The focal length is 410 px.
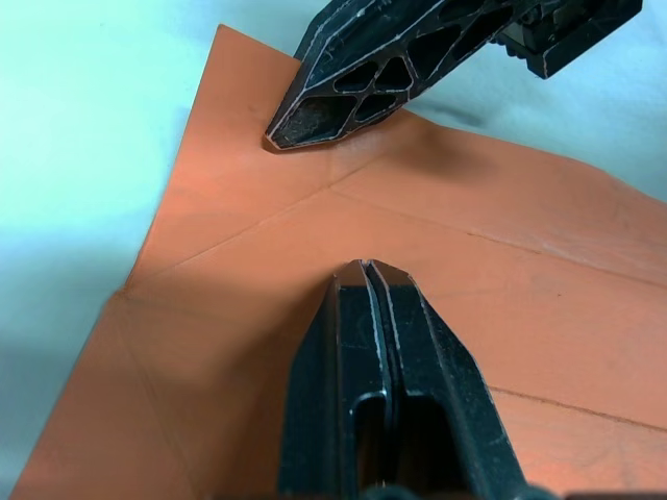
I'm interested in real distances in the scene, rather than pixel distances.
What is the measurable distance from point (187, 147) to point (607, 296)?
12.3 centimetres

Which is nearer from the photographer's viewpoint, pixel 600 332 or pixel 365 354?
pixel 365 354

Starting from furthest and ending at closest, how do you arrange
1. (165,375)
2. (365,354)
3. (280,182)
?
(280,182), (165,375), (365,354)

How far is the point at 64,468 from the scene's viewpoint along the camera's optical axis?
75 mm

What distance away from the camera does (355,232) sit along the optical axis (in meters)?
0.108

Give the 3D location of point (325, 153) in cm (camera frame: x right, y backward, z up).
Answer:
(-0.2, -12.1, 2.8)

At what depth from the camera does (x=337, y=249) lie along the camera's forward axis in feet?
0.344

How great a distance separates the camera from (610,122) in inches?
6.24

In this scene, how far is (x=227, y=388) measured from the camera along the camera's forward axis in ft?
0.278

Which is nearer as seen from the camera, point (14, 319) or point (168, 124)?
point (14, 319)

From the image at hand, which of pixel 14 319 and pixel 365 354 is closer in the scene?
pixel 365 354

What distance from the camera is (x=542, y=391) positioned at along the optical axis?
9.4 cm

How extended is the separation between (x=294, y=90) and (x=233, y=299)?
0.181ft

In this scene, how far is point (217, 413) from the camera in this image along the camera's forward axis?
0.083 m

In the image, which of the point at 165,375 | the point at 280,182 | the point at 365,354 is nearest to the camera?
the point at 365,354

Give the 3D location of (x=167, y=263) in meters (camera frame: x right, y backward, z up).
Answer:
(-0.038, -0.093, -0.003)

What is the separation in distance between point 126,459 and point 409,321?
5.7 centimetres

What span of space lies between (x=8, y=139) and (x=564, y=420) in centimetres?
15.6

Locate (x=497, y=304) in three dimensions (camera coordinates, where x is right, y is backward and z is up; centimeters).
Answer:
(4.2, -10.5, -1.4)

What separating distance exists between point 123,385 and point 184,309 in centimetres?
1.9

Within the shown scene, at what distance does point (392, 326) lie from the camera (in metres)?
0.068

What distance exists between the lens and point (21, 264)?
0.094 metres

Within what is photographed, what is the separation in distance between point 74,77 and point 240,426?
113 mm
